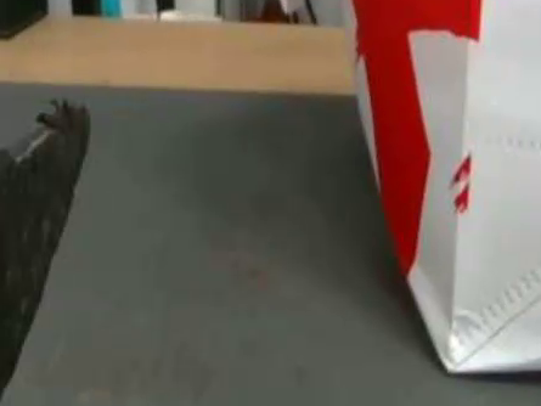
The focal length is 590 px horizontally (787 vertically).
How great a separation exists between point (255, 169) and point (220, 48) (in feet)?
0.963

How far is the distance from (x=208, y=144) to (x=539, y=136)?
0.313 metres

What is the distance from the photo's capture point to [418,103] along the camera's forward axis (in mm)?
298

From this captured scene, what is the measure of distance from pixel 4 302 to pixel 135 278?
11.54 inches

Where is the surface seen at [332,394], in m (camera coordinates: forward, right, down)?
(0.311, 0.032, 0.072)

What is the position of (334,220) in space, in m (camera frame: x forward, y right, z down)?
(0.432, 0.047, 0.008)

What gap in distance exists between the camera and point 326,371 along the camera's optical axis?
1.058 ft

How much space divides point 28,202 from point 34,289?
1.1 centimetres

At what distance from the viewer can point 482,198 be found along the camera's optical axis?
28.7 cm

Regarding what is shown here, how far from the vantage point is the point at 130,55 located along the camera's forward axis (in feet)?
2.409

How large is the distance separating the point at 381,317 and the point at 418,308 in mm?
27

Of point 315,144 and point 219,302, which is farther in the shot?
point 315,144

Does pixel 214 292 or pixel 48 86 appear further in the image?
pixel 48 86

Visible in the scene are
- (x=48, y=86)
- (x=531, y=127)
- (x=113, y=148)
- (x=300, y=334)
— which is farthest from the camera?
(x=48, y=86)

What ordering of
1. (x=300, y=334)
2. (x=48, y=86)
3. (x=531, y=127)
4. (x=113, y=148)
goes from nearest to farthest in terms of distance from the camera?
(x=531, y=127) < (x=300, y=334) < (x=113, y=148) < (x=48, y=86)

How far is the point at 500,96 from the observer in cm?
27.1

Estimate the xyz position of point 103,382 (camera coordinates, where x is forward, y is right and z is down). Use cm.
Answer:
(31.7, -8.6, 6.9)

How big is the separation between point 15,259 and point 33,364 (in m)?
0.253

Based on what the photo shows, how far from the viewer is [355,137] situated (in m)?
0.541

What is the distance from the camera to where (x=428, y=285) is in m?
0.321

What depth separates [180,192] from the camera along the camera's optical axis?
463 millimetres

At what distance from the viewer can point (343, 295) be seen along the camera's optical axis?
368mm

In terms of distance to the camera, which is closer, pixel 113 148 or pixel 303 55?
pixel 113 148
